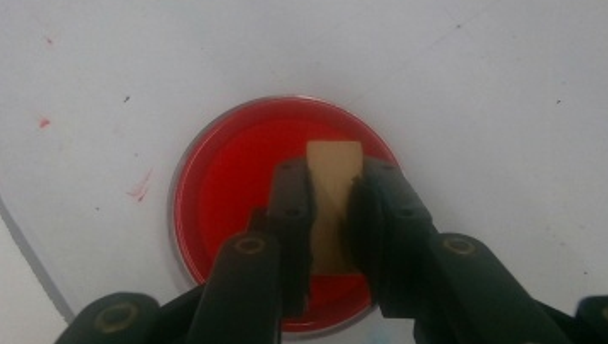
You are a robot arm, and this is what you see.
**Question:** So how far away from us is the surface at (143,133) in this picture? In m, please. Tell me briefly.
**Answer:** Measured from the camera, the surface at (143,133) is 0.135 meters away.

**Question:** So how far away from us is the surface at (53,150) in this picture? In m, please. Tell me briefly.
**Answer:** Measured from the camera, the surface at (53,150) is 0.130 meters away.

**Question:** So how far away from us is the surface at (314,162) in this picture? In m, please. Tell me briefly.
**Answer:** Measured from the camera, the surface at (314,162) is 0.098 meters away.

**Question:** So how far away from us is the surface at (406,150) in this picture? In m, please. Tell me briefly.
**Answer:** Measured from the camera, the surface at (406,150) is 0.144 meters away.

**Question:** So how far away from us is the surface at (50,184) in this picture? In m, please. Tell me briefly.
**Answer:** Measured from the camera, the surface at (50,184) is 0.126 meters away.

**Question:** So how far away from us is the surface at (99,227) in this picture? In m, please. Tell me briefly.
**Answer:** Measured from the camera, the surface at (99,227) is 0.124 meters away.

